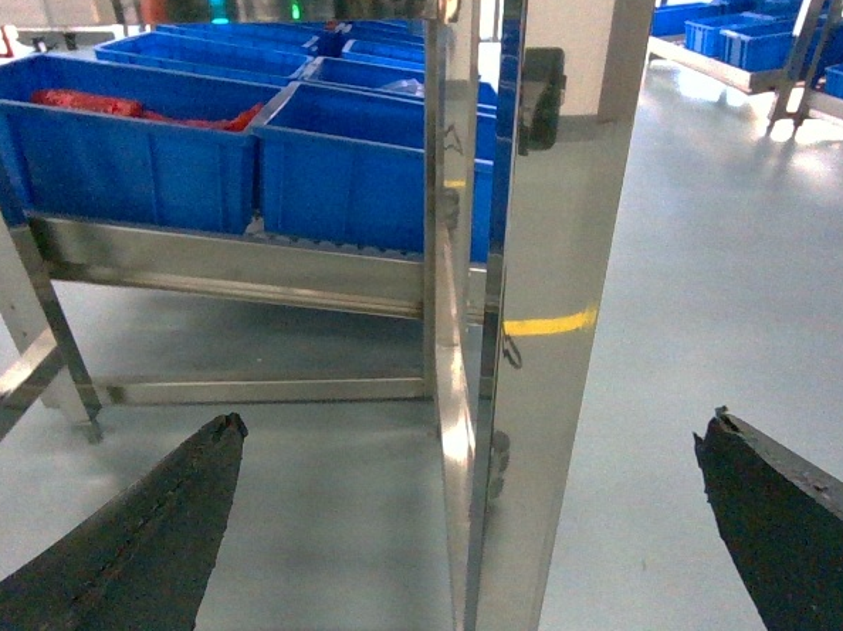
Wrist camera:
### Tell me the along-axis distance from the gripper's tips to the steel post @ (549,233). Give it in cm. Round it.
about 11 cm

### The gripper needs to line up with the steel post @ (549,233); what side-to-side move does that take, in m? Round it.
0.04 m to the right

